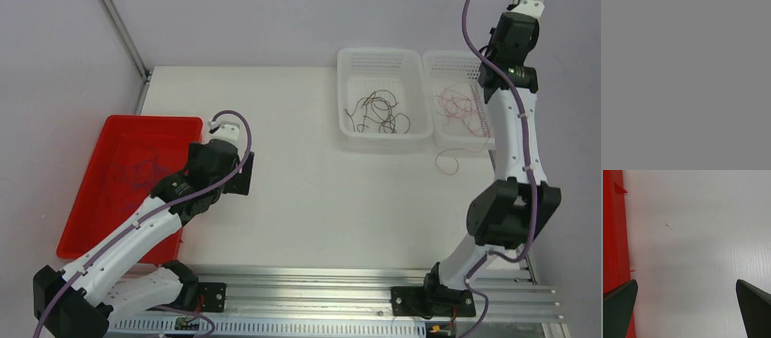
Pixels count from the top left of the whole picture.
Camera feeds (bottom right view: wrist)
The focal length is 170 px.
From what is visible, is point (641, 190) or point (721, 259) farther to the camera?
point (641, 190)

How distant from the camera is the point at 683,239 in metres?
0.308

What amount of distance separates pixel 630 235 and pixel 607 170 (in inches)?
4.40

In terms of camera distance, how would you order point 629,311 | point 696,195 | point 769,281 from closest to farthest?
1. point 629,311
2. point 769,281
3. point 696,195

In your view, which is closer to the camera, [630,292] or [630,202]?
[630,292]

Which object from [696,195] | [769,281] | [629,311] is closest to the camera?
[629,311]

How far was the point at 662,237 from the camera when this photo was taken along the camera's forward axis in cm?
31.4

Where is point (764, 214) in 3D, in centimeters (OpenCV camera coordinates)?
(13.2, -6.7, 28.9)

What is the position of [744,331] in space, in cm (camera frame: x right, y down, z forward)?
(9.9, 13.5, 28.5)

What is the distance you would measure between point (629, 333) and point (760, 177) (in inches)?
13.89

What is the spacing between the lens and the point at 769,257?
284 millimetres

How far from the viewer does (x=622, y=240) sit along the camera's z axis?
0.296m

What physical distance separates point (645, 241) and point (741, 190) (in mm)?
193

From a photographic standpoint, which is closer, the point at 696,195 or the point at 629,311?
the point at 629,311

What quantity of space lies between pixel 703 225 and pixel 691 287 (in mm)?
113

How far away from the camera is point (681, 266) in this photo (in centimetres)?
30.6

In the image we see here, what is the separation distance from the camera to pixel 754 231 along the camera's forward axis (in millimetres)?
290

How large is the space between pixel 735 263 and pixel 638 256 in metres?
0.178

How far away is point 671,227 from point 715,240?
0.272 ft

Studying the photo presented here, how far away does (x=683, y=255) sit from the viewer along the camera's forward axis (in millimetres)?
307

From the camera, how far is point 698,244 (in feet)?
0.996

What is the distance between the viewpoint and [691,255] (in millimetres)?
305

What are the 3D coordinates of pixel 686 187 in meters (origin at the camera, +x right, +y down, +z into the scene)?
(-0.001, -0.119, 0.312)
